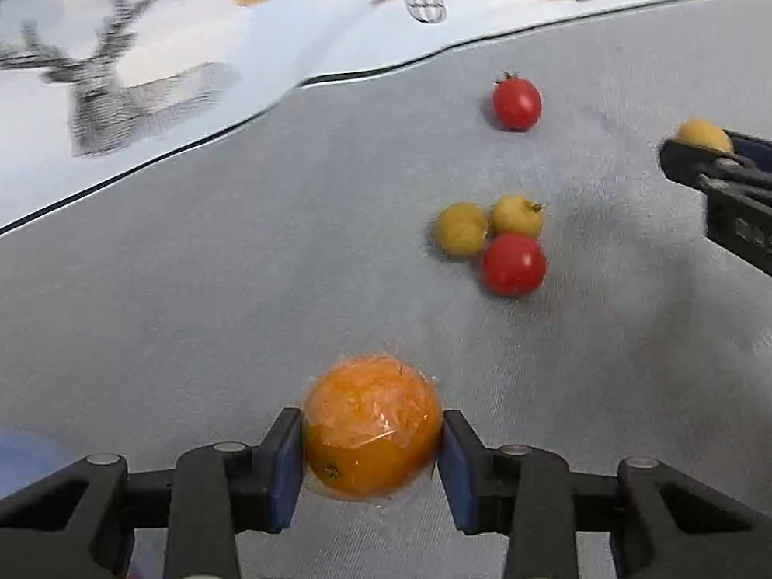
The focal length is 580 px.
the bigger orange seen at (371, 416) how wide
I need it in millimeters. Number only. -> 32
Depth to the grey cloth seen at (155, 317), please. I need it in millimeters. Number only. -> 277
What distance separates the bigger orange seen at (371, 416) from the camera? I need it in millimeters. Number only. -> 131
